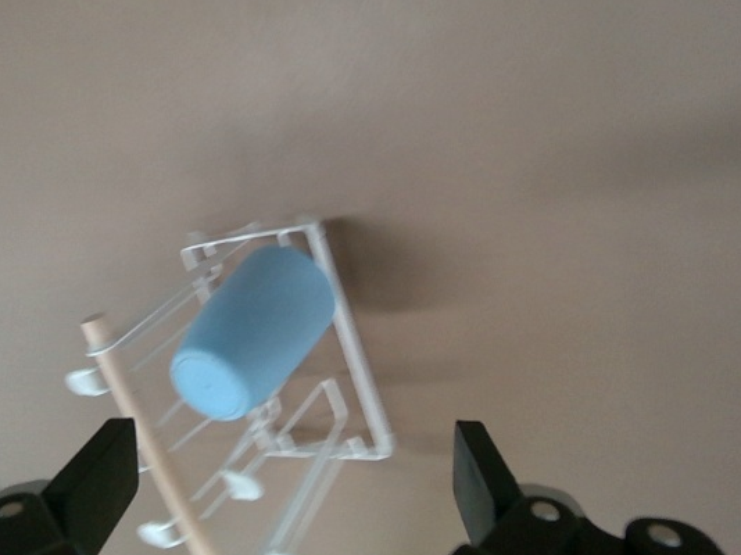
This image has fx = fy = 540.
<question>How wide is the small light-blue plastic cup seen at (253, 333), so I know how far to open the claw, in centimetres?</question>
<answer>6.9 centimetres wide.</answer>
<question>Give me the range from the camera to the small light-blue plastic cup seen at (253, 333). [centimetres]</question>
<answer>31.2 centimetres from the camera.</answer>
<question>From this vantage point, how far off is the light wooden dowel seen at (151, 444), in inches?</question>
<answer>The camera is 13.0 inches from the light wooden dowel seen at (151, 444).</answer>
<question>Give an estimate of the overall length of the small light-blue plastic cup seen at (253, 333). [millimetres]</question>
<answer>Roughly 125 millimetres.</answer>
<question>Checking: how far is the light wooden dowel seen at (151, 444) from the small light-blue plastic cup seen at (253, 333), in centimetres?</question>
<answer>roughly 9.9 centimetres</answer>
